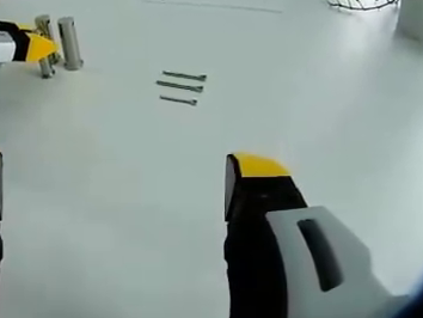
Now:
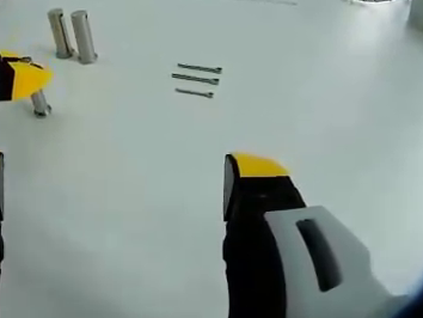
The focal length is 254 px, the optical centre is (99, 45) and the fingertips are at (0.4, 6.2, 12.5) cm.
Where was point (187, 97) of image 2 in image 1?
[172, 104]
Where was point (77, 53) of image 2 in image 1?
[62, 59]
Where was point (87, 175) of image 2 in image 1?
[76, 179]
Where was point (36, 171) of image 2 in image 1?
[27, 174]
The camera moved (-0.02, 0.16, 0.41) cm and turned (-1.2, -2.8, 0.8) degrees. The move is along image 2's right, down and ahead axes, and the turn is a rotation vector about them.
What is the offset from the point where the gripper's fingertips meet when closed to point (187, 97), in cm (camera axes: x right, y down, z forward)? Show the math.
Same point in image 1: (172, 104)
Lens distortion: small
Without the rotation = (172, 104) rotated by (1.2, 2.8, -0.8) degrees = (186, 98)
Disparity in x = 186 − 187 = -1 px, too small to triangulate
Depth by eye ≈ 23.4 cm
Right of the camera ≈ 8.6 cm
Down from the camera ≈ 5.1 cm
From the fingertips = (right, down, depth) − fingertips = (8.6, 5.1, 23.4) − (0.4, 6.2, 12.5) = (8.2, -1.1, 10.9) cm
Would closing now pinch that exact spot? no
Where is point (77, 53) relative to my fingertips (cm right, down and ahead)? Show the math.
Same point in image 1: (62, 59)
Lens distortion: small
Without the rotation = (62, 59) rotated by (1.2, 2.8, -0.8) degrees = (75, 54)
Disparity in x = 75 − 77 = -2 px, too small to triangulate
Depth by eye ≈ 34.3 cm
Right of the camera = (x − centre x) × depth / focal length = (77 − 99) × 34.3 / 254 = -3.0 cm
Down from the camera = (y − centre y) × depth / focal length = (53 − 45) × 34.3 / 254 = 1.1 cm
From the fingertips = (right, down, depth) − fingertips = (-3.0, 1.1, 34.3) − (0.4, 6.2, 12.5) = (-3.4, -5.1, 21.8) cm
Would closing now pinch that exact spot? no
